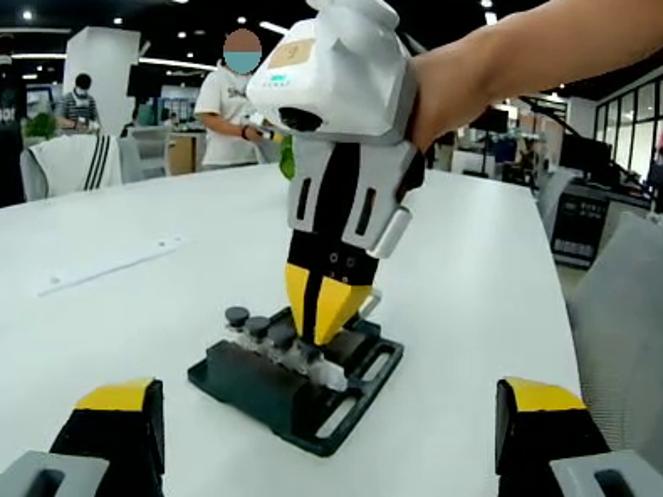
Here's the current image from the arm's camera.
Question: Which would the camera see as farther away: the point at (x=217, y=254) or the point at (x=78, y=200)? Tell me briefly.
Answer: The point at (x=78, y=200) lies farther out.

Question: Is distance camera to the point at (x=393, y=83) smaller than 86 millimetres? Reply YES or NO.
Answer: NO.

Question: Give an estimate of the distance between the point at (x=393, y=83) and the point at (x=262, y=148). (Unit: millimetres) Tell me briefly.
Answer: Around 1602 millimetres, point to point.

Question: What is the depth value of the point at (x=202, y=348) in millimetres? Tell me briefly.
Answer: It's 310 millimetres away.

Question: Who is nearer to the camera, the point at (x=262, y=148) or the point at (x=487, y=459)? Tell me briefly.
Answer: It's the point at (x=487, y=459).

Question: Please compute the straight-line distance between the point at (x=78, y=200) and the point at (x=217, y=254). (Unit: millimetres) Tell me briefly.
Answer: Close to 594 millimetres.

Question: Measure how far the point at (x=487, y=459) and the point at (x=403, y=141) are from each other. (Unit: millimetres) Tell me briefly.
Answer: I'd say 220 millimetres.

